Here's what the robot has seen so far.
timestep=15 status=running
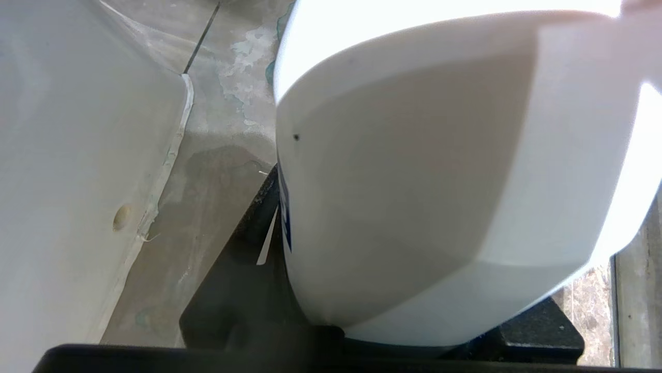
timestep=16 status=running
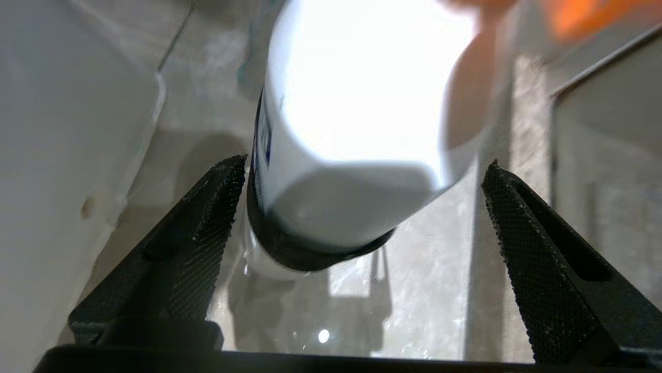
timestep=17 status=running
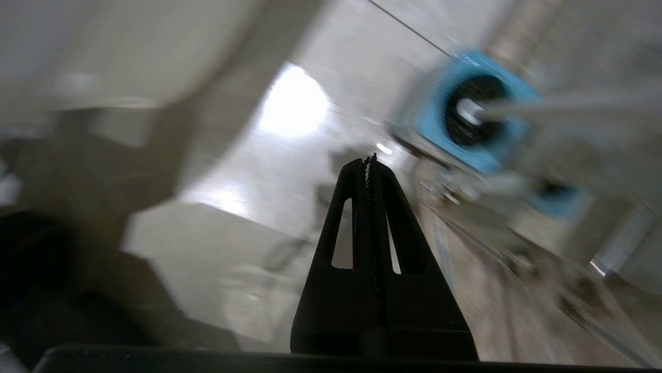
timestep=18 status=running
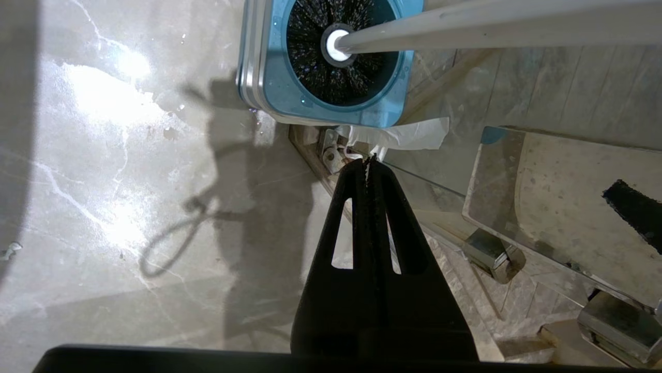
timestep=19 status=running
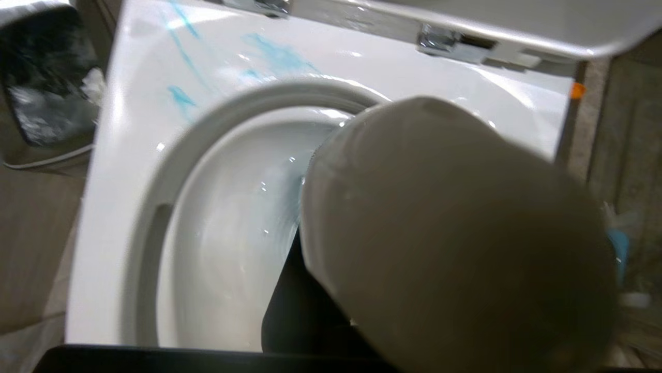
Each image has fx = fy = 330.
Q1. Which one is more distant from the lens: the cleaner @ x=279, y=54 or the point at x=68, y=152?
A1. point at x=68, y=152

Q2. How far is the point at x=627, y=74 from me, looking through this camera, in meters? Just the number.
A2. 0.697

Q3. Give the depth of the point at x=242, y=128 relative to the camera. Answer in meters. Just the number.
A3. 0.356

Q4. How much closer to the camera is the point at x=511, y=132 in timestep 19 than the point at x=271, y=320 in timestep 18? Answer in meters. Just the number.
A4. 0.169

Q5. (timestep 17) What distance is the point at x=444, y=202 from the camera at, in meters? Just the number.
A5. 0.438

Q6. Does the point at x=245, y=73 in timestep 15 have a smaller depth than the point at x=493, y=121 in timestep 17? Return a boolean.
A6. true

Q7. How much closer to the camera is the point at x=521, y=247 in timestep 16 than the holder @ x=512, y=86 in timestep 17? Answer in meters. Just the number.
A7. 0.245

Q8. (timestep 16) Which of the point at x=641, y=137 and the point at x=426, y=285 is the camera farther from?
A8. point at x=641, y=137

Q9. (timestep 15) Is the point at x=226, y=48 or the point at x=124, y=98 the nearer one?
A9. point at x=124, y=98

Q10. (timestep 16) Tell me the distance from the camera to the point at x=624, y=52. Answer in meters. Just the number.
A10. 0.287

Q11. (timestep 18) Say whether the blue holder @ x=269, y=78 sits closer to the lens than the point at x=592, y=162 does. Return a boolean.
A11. false

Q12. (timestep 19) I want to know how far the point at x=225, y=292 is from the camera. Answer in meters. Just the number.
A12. 0.409

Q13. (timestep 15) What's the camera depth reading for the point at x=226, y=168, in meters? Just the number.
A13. 0.280

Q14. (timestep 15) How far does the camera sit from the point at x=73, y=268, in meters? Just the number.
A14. 0.203

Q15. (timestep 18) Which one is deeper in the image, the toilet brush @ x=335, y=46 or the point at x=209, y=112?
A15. point at x=209, y=112

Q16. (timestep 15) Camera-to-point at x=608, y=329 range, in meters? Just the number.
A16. 0.248

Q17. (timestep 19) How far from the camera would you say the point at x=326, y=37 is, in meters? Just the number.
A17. 0.292

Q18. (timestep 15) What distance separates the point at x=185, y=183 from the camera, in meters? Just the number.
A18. 0.271

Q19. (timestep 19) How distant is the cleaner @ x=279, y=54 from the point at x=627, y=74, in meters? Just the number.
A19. 0.789

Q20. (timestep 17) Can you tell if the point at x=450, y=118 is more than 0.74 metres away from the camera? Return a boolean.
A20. false

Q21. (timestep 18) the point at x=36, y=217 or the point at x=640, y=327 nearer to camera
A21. point at x=640, y=327

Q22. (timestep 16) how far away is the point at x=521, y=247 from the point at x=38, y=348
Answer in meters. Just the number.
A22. 0.281

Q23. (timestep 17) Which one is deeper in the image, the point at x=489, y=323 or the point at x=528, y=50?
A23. point at x=489, y=323

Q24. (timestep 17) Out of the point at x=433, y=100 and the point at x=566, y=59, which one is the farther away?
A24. point at x=566, y=59

